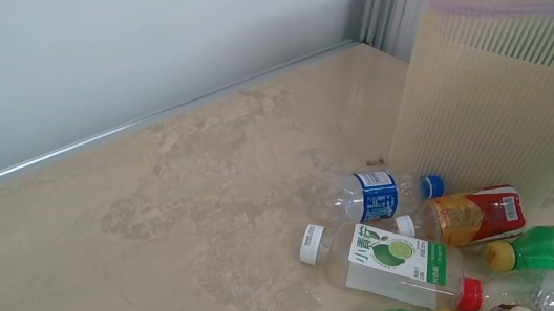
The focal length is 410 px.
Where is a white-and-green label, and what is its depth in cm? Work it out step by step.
Position in the image: (409, 258)
Edges: (351, 242), (445, 266)
Size in the image = √((445 − 351)² + (266 − 242)²) = 97 px
Real size ≈ 9.2 cm
Distance = focal length × real size ÷ size in the image = 410 × 9.2 ÷ 97 = 38.9 cm
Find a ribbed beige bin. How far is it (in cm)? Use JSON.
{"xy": [516, 59], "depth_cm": 36.9}
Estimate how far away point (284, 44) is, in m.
0.85
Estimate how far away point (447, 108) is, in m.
0.43
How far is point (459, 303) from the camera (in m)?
0.39
